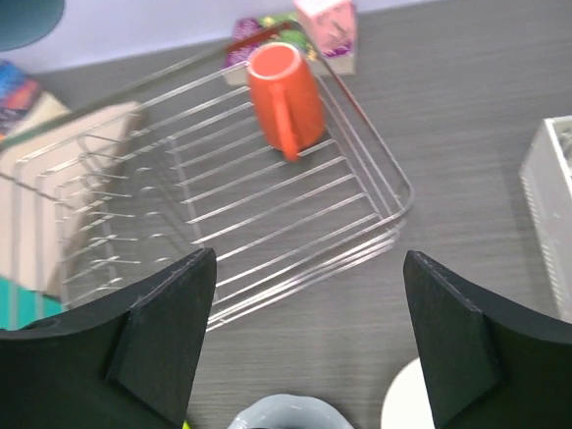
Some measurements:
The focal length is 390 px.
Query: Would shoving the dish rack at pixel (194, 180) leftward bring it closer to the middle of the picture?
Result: No.
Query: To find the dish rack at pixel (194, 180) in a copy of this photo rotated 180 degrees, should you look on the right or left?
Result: Right.
